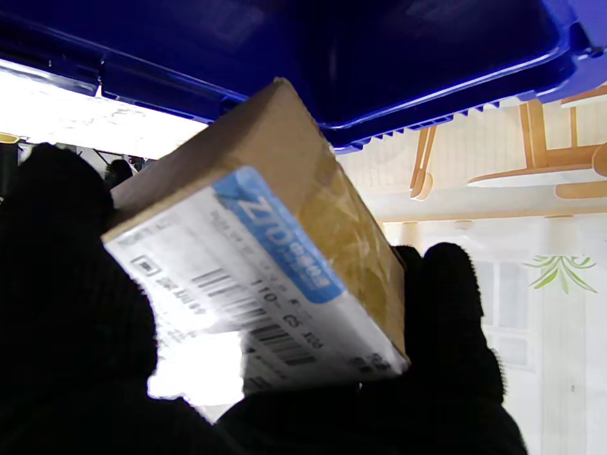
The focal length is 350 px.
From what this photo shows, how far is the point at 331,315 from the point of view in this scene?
0.085 metres

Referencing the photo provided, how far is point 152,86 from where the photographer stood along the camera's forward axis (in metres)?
0.204

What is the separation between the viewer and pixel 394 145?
0.586 m

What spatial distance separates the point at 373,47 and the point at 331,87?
0.042m

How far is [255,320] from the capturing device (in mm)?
88

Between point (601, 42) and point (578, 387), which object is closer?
point (601, 42)

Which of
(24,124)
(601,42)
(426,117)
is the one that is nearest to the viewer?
(601,42)

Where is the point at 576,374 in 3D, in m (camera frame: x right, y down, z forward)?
(0.352, 0.189, 0.427)

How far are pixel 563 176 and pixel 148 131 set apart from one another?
2.369 feet

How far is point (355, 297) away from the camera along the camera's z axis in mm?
83

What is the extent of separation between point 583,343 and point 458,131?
1.124 feet

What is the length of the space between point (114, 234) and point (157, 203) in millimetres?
15

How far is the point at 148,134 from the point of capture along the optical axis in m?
0.722

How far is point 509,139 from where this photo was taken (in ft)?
1.694

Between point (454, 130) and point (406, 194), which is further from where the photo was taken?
point (406, 194)

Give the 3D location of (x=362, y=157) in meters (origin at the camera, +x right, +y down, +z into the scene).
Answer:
(0.104, -0.122, 0.612)

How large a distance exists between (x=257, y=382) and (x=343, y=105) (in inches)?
8.86

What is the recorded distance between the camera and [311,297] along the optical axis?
3.23 inches

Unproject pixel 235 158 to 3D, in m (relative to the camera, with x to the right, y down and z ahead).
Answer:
(-0.013, -0.013, 0.065)

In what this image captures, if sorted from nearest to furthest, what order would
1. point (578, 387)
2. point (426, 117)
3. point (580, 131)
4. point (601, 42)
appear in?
point (601, 42) < point (426, 117) < point (578, 387) < point (580, 131)

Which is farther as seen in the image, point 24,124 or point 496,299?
point 24,124

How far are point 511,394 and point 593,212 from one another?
0.890ft

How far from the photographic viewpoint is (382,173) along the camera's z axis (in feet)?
1.976
